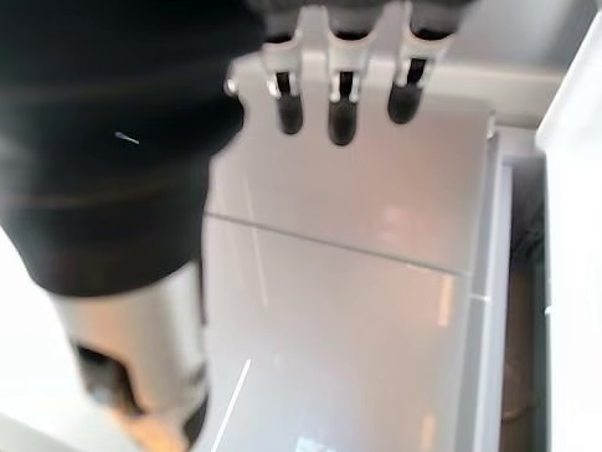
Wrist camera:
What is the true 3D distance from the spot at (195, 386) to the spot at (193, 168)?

4.5 cm or so.

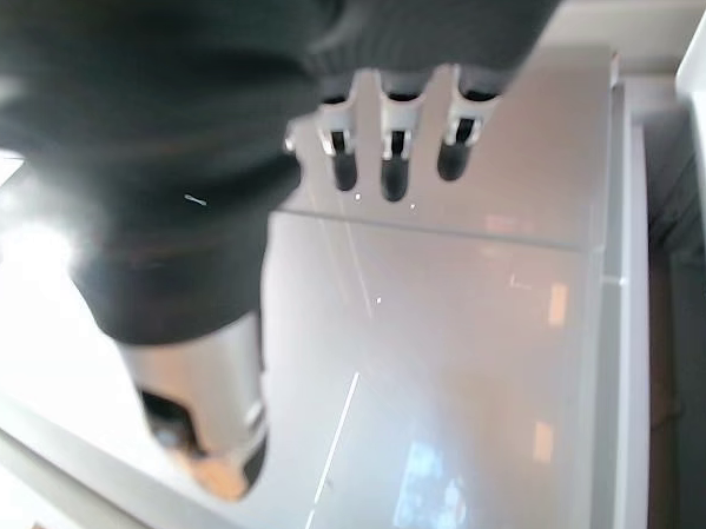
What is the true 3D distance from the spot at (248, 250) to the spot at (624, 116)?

83.3 cm or so.

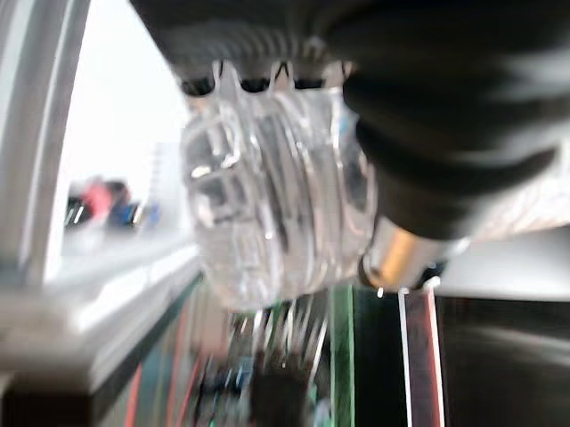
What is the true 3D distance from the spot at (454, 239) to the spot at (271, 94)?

9.3 cm or so.

